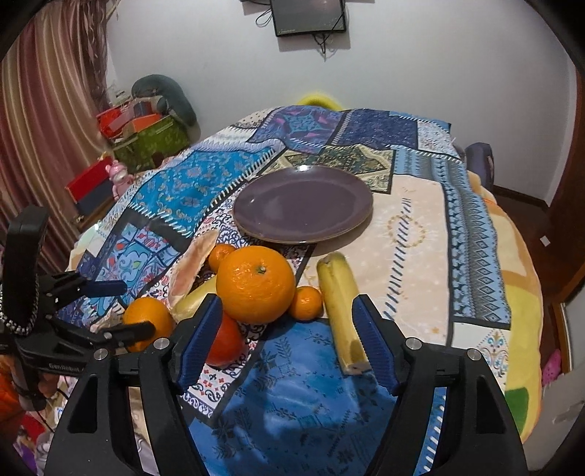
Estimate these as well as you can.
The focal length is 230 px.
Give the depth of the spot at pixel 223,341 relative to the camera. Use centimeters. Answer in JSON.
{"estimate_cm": 16.2}
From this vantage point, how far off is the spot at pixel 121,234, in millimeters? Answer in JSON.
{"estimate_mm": 345}
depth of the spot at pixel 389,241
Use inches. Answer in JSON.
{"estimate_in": 10.1}
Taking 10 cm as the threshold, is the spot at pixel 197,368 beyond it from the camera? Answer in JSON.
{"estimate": false}
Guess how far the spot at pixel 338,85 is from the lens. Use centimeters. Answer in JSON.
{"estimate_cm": 107.1}
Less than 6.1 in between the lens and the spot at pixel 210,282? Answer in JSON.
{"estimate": false}
